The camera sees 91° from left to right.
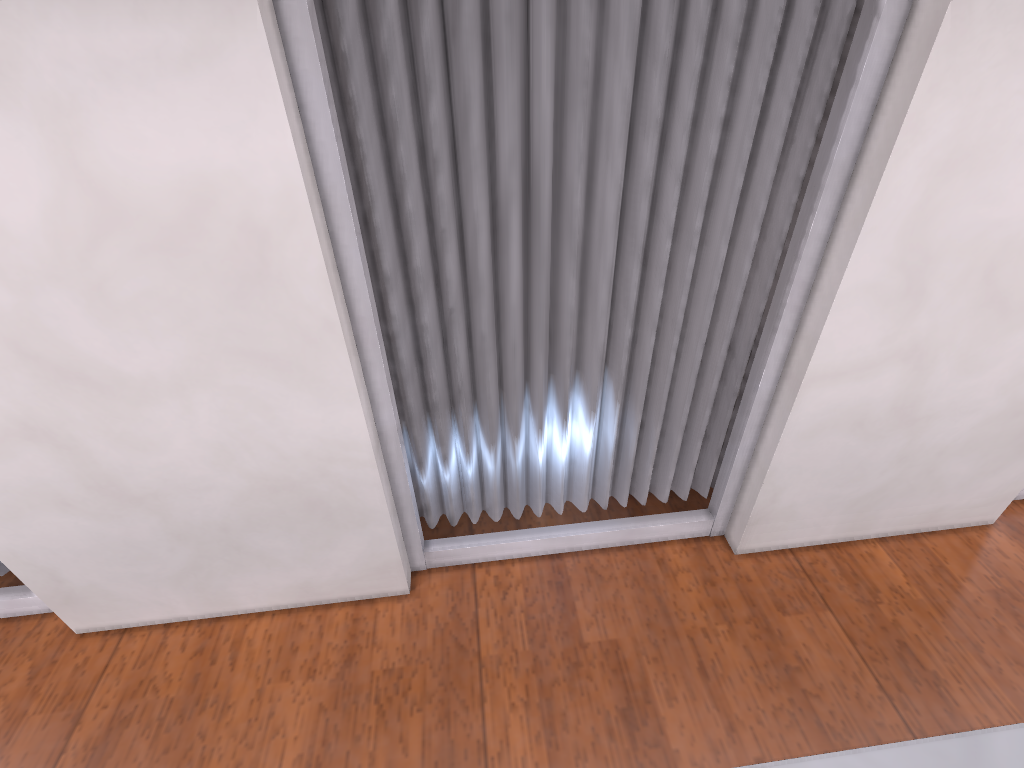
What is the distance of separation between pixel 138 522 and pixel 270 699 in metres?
0.73

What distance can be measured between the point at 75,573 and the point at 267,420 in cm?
99.3

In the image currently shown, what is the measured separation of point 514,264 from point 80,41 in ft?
3.42

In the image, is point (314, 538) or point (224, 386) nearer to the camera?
point (224, 386)

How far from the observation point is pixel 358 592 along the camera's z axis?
1945mm

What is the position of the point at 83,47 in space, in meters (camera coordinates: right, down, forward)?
(-0.770, -0.605, 0.899)

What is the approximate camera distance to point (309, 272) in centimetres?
118.6

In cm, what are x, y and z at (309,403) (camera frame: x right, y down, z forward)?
(-56.8, 5.5, 140.4)

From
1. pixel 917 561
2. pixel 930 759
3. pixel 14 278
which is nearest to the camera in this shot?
pixel 14 278

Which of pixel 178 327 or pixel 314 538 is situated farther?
pixel 314 538

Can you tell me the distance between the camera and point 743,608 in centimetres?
190.7

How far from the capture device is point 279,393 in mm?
1373

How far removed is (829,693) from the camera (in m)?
1.66

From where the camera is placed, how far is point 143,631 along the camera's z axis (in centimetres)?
189.3

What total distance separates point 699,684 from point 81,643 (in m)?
2.24

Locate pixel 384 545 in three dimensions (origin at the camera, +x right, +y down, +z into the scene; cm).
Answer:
(-45.9, 58.1, 179.9)

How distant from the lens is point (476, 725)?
5.289ft

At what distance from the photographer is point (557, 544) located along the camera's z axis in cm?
208.6

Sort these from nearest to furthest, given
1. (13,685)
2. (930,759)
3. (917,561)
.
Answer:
(930,759) < (13,685) < (917,561)

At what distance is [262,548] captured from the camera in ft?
5.69

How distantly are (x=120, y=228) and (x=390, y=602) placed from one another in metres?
1.53

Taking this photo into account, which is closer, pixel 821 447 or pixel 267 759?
pixel 267 759

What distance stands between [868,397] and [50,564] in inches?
108.62
